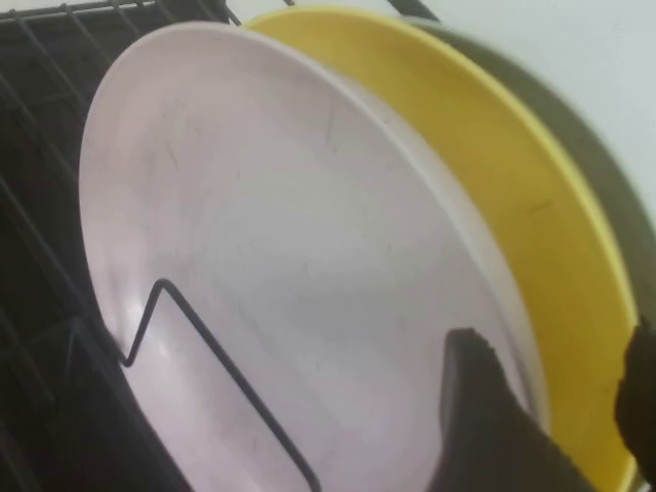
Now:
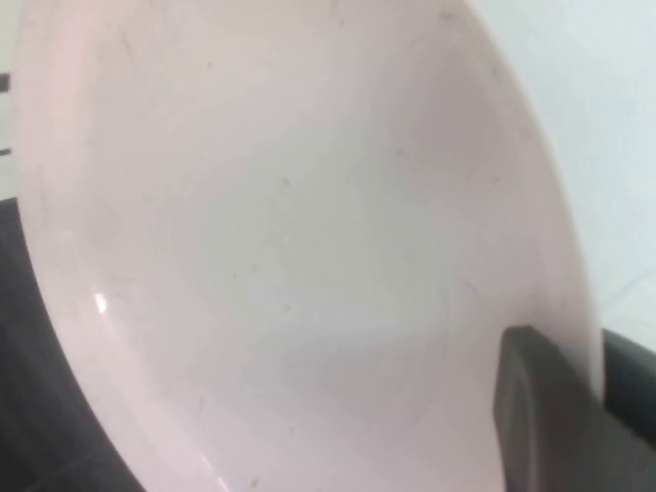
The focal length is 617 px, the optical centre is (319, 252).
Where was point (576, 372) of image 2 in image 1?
on the gripper
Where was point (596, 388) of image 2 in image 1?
on the gripper
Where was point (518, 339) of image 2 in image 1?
on the gripper
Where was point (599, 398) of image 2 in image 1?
on the gripper
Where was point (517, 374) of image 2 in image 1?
on the gripper
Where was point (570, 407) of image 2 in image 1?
on the gripper
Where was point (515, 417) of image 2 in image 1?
on the gripper
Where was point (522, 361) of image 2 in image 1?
on the gripper
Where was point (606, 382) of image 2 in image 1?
on the gripper
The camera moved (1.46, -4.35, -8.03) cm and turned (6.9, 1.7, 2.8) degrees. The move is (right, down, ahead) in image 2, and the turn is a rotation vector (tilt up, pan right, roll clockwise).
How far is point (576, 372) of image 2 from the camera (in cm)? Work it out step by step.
In image 1: it moves with the camera, so can't triangulate
Depth by eye ≈ 9.3 cm
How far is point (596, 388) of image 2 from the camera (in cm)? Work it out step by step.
In image 1: it moves with the camera, so can't triangulate
Depth by eye ≈ 9.0 cm
